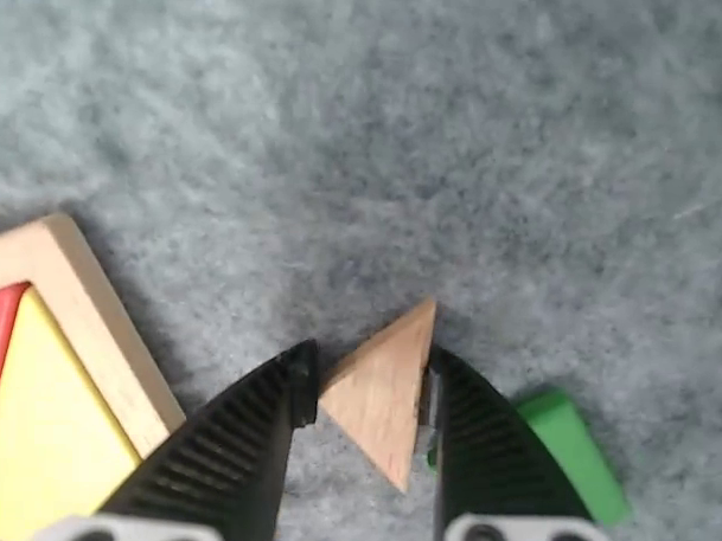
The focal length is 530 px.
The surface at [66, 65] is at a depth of 9.9 centimetres.
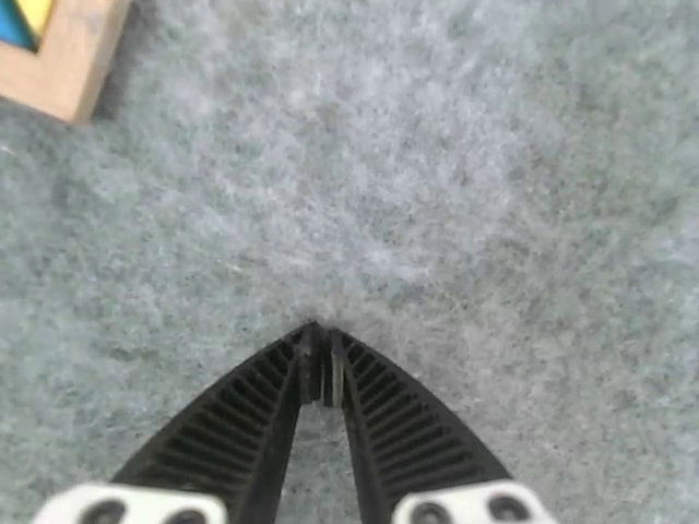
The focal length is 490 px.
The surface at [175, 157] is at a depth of 10.7 centimetres.
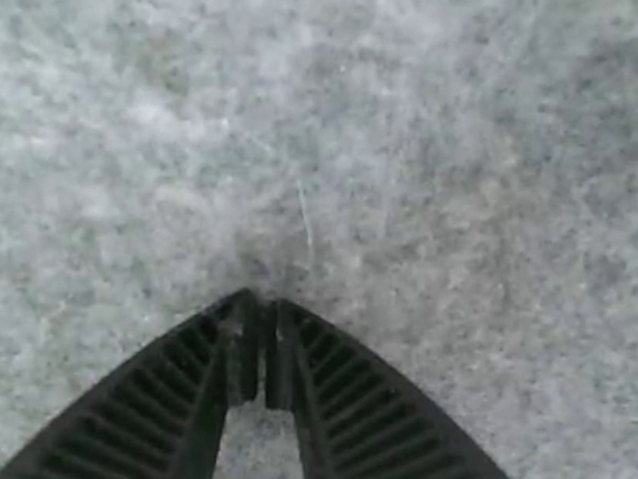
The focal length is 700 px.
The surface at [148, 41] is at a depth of 10.4 centimetres.
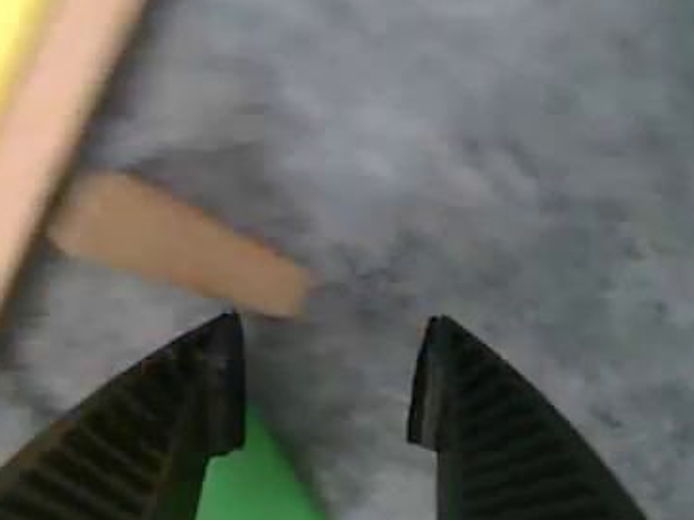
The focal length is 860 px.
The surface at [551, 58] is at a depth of 12.9 centimetres.
